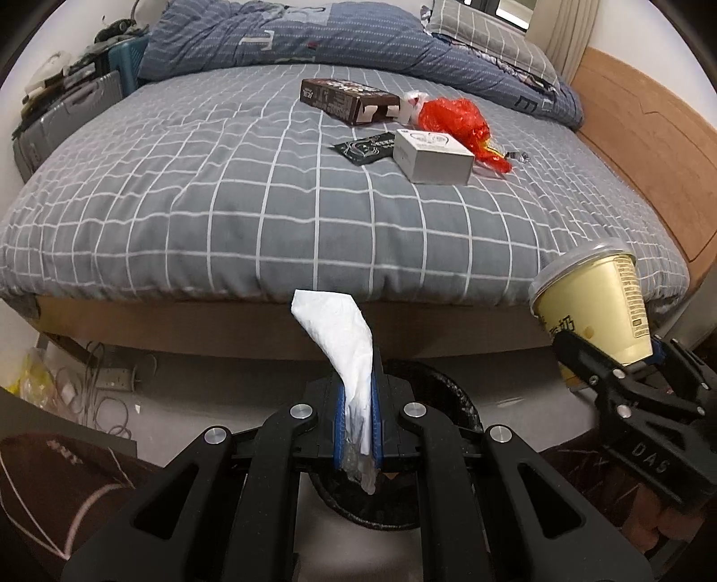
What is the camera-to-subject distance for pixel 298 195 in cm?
23.2

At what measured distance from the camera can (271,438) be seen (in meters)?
0.06

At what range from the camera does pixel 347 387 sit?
0.336 feet

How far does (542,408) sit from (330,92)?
962mm

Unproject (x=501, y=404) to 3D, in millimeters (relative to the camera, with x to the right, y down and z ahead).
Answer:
(413, 312, 662)

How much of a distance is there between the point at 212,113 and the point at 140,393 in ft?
2.28

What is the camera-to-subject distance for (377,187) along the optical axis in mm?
251

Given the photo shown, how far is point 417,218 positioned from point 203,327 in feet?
0.95

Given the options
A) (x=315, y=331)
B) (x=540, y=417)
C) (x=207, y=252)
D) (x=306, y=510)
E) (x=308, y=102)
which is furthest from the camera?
(x=540, y=417)

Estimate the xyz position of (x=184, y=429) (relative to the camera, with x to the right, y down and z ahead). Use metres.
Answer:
(-0.421, 0.331, 0.524)

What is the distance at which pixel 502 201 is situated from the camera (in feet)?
0.90

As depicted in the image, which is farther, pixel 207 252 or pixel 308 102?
pixel 308 102

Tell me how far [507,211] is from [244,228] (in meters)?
0.27

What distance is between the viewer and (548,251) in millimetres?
266

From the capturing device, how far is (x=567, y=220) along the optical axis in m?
0.31

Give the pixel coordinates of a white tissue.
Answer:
(343, 340)

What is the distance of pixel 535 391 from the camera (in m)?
0.69

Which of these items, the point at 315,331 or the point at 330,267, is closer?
the point at 315,331
